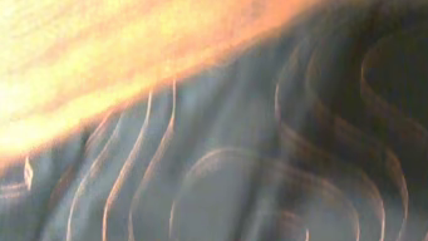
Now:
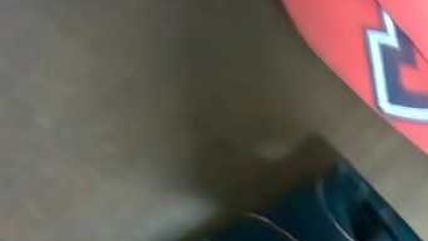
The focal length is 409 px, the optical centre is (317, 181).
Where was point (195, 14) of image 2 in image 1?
out of view
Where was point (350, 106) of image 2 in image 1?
out of view
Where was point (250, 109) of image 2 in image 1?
out of view
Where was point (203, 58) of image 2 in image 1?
out of view
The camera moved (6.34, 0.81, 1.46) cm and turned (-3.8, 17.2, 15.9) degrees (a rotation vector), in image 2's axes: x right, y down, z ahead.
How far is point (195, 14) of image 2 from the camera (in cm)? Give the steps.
In image 1: out of view, so can't triangulate
Depth by eye ≈ 15.2 cm
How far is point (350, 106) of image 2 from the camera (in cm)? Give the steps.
In image 1: out of view, so can't triangulate
Depth by eye ≈ 16.0 cm
